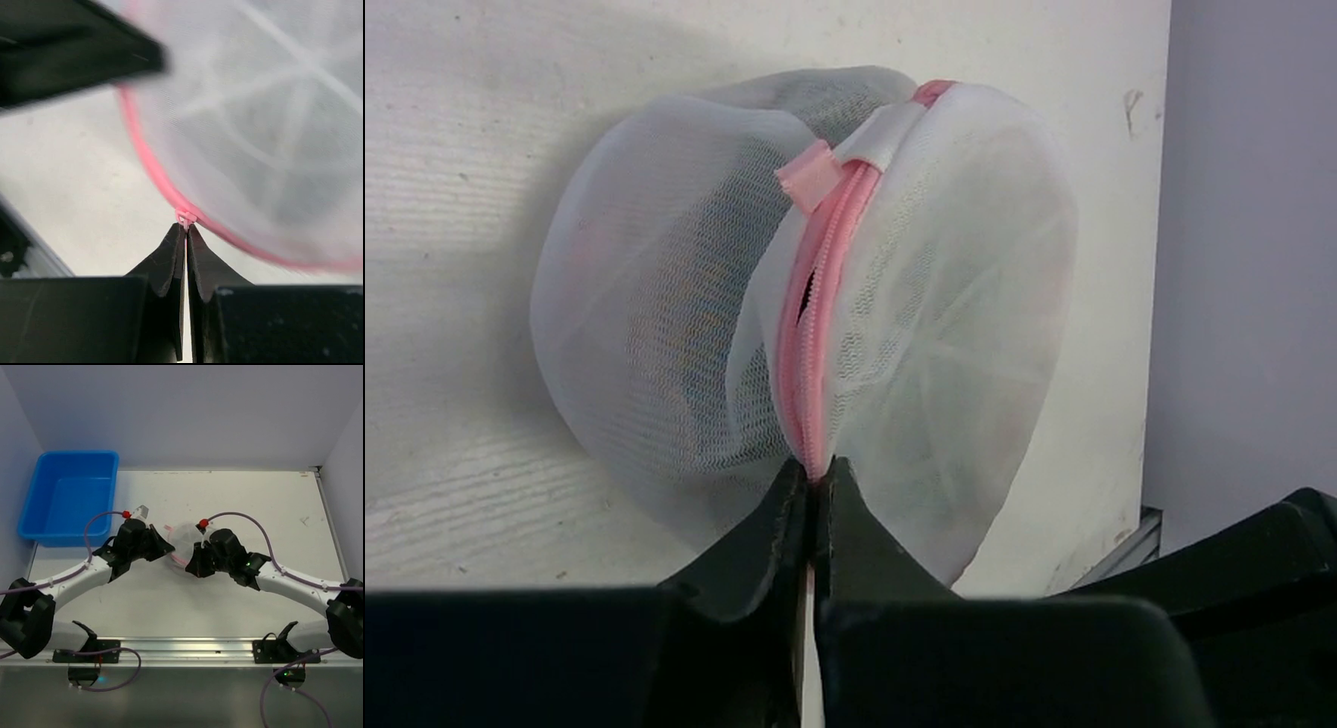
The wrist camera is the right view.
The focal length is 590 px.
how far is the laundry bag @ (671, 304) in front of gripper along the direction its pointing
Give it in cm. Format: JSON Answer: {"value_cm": 4.0}
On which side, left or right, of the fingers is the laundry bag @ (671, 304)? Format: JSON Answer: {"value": "left"}
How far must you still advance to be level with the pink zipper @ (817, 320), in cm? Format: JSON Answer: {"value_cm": 1.1}
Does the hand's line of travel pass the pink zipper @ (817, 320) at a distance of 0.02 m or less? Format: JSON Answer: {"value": false}
